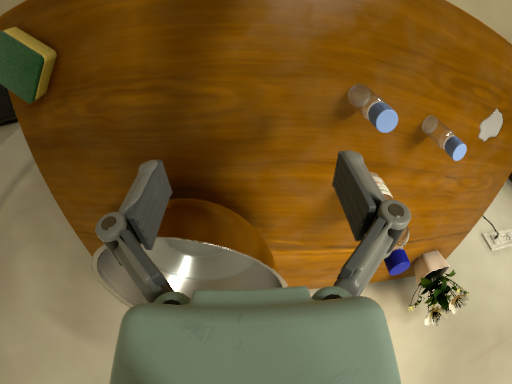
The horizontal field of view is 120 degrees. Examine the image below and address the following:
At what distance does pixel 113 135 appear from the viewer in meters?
0.267

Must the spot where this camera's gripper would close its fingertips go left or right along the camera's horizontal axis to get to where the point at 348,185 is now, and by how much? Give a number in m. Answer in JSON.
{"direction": "right", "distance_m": 0.049}

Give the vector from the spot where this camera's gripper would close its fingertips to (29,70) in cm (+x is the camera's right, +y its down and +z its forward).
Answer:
(-24.8, -12.3, 2.8)

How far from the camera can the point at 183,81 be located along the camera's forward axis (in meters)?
0.231

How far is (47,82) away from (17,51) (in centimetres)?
6.1

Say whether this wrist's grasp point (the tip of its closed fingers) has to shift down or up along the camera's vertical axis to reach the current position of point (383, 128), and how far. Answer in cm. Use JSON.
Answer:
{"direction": "up", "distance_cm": 4.6}

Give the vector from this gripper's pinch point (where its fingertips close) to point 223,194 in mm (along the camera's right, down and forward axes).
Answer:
(-42, 15, 203)

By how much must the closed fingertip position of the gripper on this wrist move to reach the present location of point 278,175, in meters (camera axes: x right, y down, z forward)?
(0.033, -0.010, 0.184)

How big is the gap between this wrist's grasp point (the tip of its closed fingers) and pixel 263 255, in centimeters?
14.6

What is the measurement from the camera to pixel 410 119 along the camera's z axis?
0.862 ft

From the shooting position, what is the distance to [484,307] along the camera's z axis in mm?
474

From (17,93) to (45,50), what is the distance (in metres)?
0.066

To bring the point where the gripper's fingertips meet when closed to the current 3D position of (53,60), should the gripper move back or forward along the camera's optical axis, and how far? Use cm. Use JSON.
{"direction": "forward", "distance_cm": 4.8}

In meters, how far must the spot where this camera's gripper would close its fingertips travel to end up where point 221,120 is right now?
0.150

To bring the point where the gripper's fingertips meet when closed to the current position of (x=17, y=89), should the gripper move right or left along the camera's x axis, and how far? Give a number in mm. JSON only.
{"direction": "left", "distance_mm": 282}

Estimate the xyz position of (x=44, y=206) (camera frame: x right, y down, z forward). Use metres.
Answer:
(-0.811, 0.056, 0.692)

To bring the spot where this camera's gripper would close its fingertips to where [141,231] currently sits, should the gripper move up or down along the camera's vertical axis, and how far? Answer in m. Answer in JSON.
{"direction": "down", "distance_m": 0.030}

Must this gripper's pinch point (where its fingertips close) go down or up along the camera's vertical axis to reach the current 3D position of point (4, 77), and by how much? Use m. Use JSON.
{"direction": "up", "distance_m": 0.127}

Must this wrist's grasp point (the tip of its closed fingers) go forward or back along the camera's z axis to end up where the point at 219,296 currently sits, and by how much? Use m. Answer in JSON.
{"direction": "back", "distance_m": 0.075}

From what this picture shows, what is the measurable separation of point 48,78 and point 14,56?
0.057 metres
